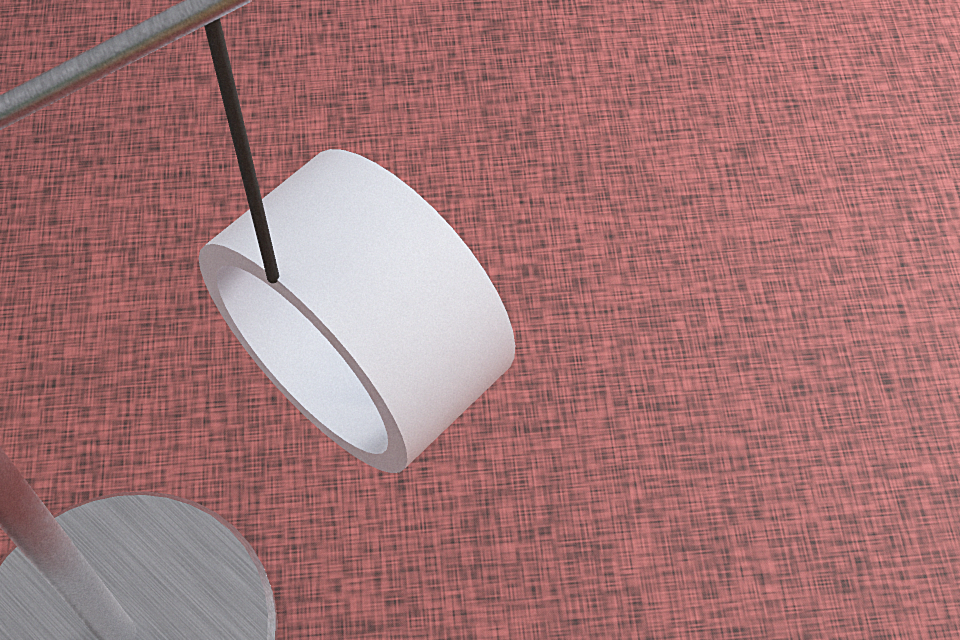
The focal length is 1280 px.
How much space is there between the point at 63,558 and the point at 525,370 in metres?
0.255

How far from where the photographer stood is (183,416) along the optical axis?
0.619 m

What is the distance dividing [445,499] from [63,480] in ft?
0.591

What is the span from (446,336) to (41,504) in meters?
0.160

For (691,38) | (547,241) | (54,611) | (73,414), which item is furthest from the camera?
(691,38)

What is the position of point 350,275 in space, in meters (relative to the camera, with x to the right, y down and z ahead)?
(-0.036, -0.012, 0.358)

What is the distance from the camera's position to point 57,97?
269mm

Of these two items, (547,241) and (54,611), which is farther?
(547,241)

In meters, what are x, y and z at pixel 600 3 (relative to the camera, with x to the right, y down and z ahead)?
(0.071, -0.188, 0.757)

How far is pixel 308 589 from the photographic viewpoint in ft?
1.892

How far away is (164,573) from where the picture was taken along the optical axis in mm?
565

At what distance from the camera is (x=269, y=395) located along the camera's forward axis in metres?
0.625

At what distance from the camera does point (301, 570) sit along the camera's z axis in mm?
581

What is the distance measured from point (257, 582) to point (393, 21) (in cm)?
34.7

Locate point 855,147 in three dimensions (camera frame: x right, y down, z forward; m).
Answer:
(0.208, -0.095, 0.706)

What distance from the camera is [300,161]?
0.696m

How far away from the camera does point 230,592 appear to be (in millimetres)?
561

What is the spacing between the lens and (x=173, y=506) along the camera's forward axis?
0.581 meters

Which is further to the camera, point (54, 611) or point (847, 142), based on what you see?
point (847, 142)

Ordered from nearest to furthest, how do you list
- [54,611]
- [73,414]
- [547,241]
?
[54,611]
[73,414]
[547,241]

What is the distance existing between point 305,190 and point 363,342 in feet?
0.176

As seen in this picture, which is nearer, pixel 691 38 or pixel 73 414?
pixel 73 414
